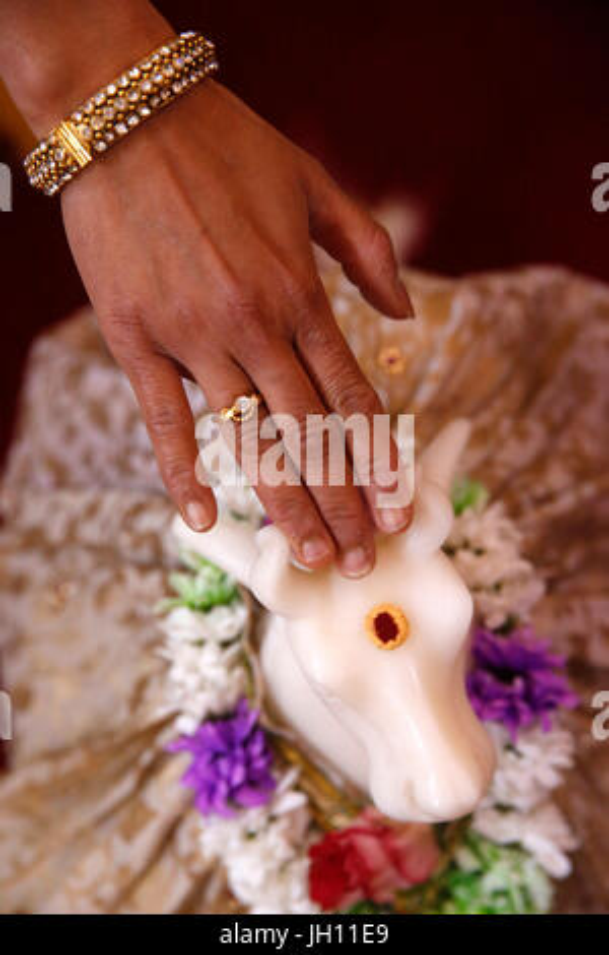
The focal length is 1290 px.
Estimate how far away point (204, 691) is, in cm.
50.9
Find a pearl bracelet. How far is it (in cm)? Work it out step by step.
Location: (120, 110)
Edges: (29, 179), (210, 41)
Size in pixels = √((210 − 29)² + (179 − 41)²) = 228 px
Physical size ≈ 7.3 cm
Depth = focal length × physical size / size in pixels = 1290 × 7.3 / 228 = 41.3 cm
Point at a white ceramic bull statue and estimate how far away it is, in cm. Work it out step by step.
Location: (374, 653)
Edges: (273, 527), (439, 819)
Size in pixels = √((439 − 273)² + (819 − 527)²) = 336 px
Physical size ≈ 10.8 cm
Depth = focal length × physical size / size in pixels = 1290 × 10.8 / 336 = 41.5 cm
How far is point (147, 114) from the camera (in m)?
0.41
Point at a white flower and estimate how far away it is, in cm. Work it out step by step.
Location: (264, 852)
Edges: (268, 911), (281, 779)
Size in pixels = √((281 − 268)² + (911 − 779)²) = 133 px
Physical size ≈ 5.1 cm
Depth = focal length × physical size / size in pixels = 1290 × 5.1 / 133 = 49.5 cm
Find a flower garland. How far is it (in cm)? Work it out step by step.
Location: (360, 838)
Edges: (177, 732), (567, 769)
Size in pixels = √((567 − 177)² + (769 − 732)²) = 392 px
Physical size ≈ 15.4 cm
Depth = focal length × physical size / size in pixels = 1290 × 15.4 / 392 = 50.7 cm
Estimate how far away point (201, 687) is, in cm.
51.1
